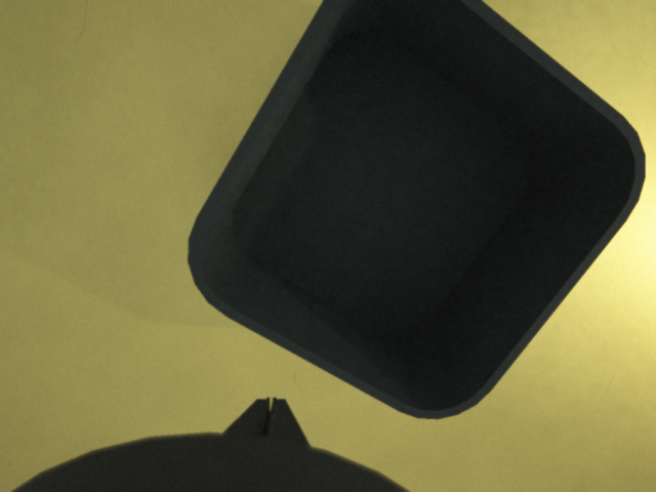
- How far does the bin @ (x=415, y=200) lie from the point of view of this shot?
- ~196 millimeters.
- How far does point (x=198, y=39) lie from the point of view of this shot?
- ~177 millimeters.
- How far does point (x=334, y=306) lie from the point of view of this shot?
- ~207 millimeters.
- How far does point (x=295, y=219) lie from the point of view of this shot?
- ~195 millimeters.
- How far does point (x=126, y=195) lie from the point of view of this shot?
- ~190 millimeters.
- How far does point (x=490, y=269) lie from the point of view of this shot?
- ~189 millimeters.
